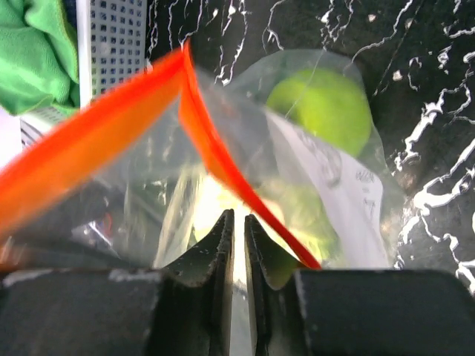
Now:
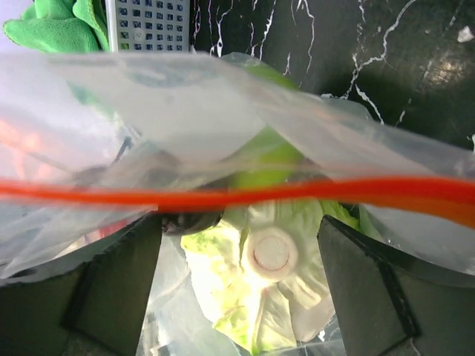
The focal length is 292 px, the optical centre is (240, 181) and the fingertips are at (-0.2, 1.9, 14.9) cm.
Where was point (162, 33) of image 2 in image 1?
[124, 48]
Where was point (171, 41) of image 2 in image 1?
[130, 55]
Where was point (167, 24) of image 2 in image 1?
[128, 39]
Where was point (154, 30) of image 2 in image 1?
[117, 45]
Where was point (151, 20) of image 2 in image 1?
[115, 35]
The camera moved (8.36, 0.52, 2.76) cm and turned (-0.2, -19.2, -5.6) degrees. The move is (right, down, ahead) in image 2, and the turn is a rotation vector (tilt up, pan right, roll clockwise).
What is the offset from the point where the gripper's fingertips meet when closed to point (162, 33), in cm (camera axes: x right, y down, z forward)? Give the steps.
Match in image 1: (124, 48)
Lens distortion: small
With the camera's turn undone = (124, 48) rotated by (0.2, 19.2, 5.6) degrees = (240, 50)
Parallax in x = 240 - 162 = 78 px
Pixels from centre = 240 - 240 = 0 px
Depth = (focal length * move right - pixels from centre * move ahead) / parallax = (292 * 8.36 - 0 * 2.76) / 78 = (2441.12 - 0) / 78 = 2441.12 / 78 = 31.3 cm
Right of the camera = (x - centre x) * depth / focal length = (162 - 240) * 31.3 / 292 = -8.4 cm
Down from the camera = (y - centre y) * depth / focal length = (33 - 181) * 31.3 / 292 = -15.9 cm
From the fingertips = (right, down, depth) - fingertips = (-8.4, -15.9, 31.3) - (-0.2, 1.9, 14.9) = (-8.2, -17.8, 16.4) cm
Between the fingers? no
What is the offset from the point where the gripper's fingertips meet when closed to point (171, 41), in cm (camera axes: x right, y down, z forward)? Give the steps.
Match in image 1: (130, 55)
Lens distortion: small
With the camera's turn undone = (130, 55) rotated by (0.2, 19.2, 5.6) degrees = (244, 56)
Parallax in x = 244 - 171 = 73 px
Pixels from centre = 244 - 240 = 4 px
Depth = (focal length * move right - pixels from centre * move ahead) / parallax = (292 * 8.36 - 4 * 2.76) / 73 = (2441.12 - 11.04) / 73 = 2430.08 / 73 = 33.3 cm
Right of the camera ~ -8.0 cm
Down from the camera ~ -16.1 cm
From the fingertips = (right, down, depth) - fingertips = (-8.0, -16.1, 33.3) - (-0.2, 1.9, 14.9) = (-7.8, -18.0, 18.4) cm
Between the fingers? no
